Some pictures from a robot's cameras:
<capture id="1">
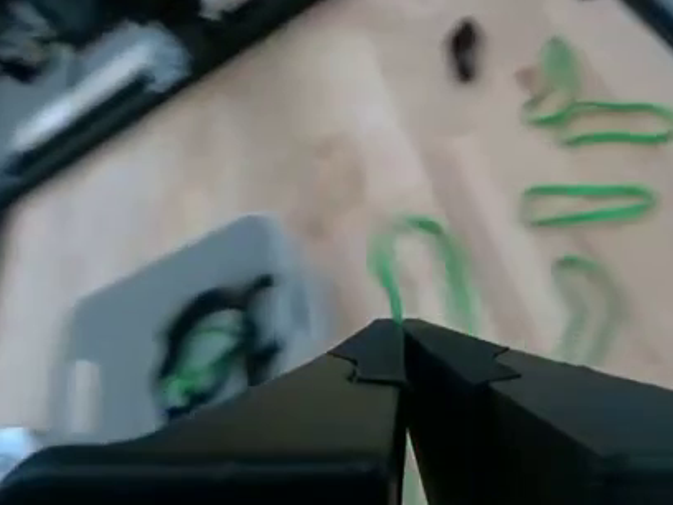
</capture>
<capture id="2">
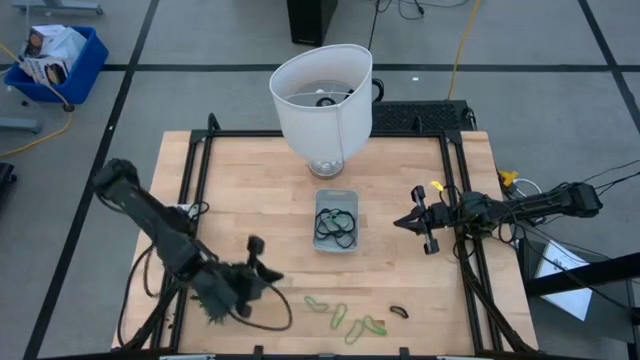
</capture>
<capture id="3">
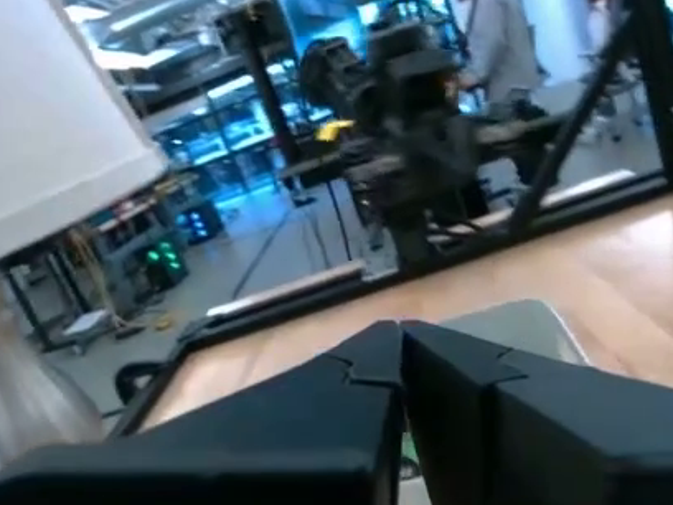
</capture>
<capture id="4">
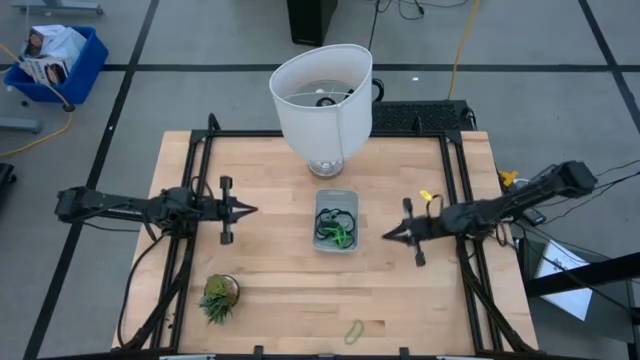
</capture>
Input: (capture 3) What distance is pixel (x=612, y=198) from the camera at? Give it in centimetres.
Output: Approx. 70 centimetres
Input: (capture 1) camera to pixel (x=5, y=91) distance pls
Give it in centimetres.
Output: Approx. 330 centimetres
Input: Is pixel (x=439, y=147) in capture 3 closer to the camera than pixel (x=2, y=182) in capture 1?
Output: Yes
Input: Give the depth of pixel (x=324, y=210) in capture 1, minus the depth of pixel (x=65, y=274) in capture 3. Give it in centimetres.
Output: -361 centimetres
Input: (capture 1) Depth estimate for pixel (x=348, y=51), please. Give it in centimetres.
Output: Approx. 52 centimetres
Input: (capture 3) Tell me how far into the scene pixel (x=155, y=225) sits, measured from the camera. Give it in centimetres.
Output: Approx. 441 centimetres
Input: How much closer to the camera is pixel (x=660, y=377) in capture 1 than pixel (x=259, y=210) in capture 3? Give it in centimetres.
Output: 426 centimetres
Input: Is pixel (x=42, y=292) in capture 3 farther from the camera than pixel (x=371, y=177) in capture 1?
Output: Yes
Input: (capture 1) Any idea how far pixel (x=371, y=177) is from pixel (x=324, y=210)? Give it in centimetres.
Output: Approx. 5 centimetres
